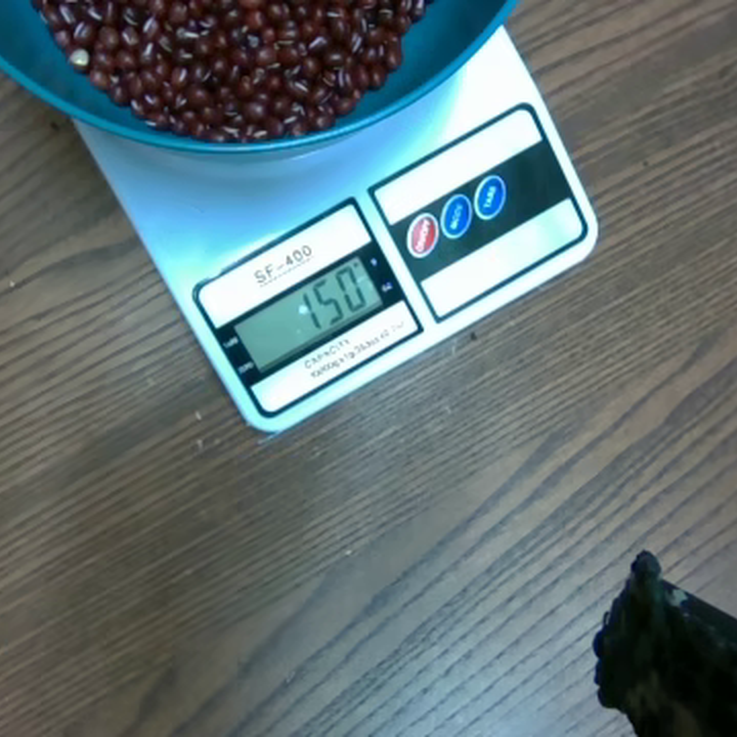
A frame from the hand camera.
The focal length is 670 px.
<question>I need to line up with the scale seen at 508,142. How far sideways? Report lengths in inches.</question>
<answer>right: 2.9 inches</answer>
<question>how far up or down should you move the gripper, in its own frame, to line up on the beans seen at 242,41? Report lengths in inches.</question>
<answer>up: 2.9 inches</answer>
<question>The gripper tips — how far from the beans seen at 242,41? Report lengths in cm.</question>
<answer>17.2 centimeters</answer>
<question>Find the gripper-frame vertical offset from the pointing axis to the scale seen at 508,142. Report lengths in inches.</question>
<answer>up: 1.6 inches</answer>
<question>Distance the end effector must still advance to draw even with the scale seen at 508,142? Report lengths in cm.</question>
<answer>18.2 centimeters</answer>
